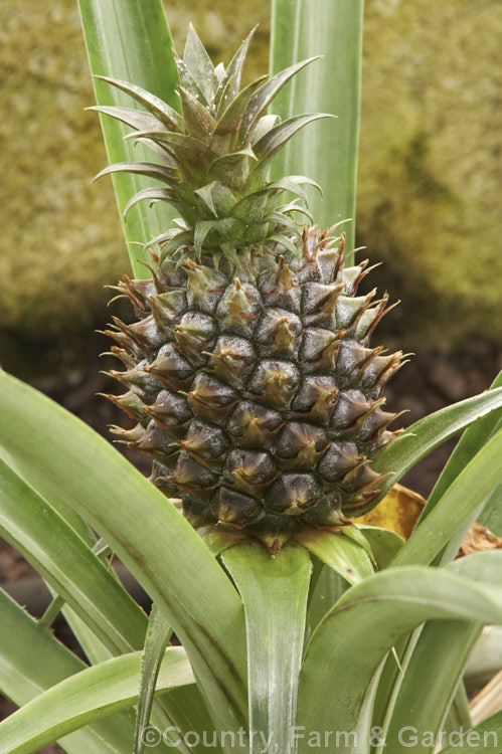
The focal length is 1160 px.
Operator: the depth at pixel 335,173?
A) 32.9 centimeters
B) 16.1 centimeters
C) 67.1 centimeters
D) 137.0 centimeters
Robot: C
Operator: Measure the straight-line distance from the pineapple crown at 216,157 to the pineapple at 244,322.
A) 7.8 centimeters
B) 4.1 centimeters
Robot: A
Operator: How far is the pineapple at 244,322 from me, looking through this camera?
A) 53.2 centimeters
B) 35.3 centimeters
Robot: A
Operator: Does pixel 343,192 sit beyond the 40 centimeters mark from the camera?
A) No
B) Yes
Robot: B
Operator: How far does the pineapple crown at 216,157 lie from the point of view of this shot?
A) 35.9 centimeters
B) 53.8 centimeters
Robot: B
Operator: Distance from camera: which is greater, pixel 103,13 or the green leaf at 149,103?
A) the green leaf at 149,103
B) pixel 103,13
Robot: B
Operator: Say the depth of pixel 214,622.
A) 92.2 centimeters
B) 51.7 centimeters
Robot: B
